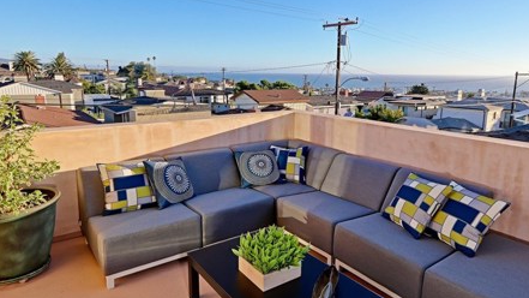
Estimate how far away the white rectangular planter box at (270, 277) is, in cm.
170.9
